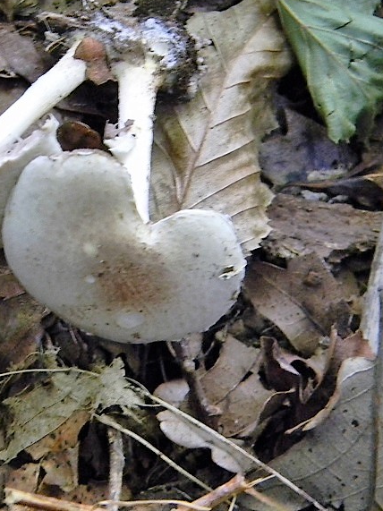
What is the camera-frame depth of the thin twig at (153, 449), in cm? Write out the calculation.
Opposite edges: (97, 415), (211, 489)
Physical size parallel to the image plane ≈ 3.5 cm
Size in pixels = √((211 - 97)² + (489 - 415)²) = 136 px
Focal length ≈ 1710 px
Distance from the camera = focal length · physical size / size in pixels = 1710 · 3.5 / 136 = 44.0 cm
